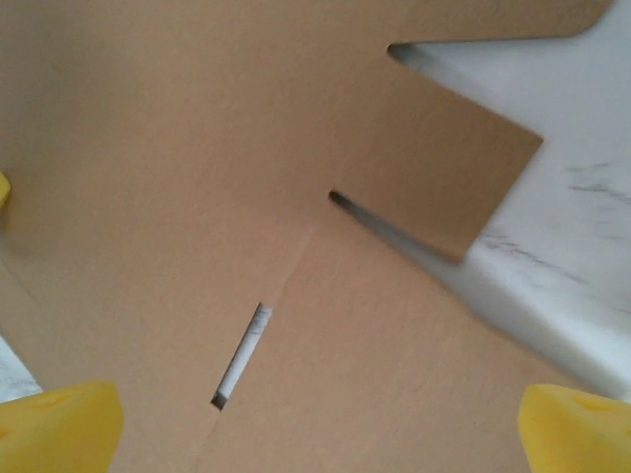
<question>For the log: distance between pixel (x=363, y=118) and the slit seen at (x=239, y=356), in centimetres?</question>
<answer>About 11.2 cm, straight-line.</answer>
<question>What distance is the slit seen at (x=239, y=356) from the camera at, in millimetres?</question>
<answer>Around 181 mm.</answer>
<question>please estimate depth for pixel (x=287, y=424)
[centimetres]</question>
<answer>Maybe 17.0 cm.</answer>
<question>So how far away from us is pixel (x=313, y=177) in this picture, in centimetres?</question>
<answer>The depth is 15.5 cm.</answer>
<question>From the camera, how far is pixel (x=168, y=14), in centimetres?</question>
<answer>The camera is 18.5 cm from pixel (x=168, y=14).</answer>
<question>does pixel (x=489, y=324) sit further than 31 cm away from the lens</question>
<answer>No</answer>
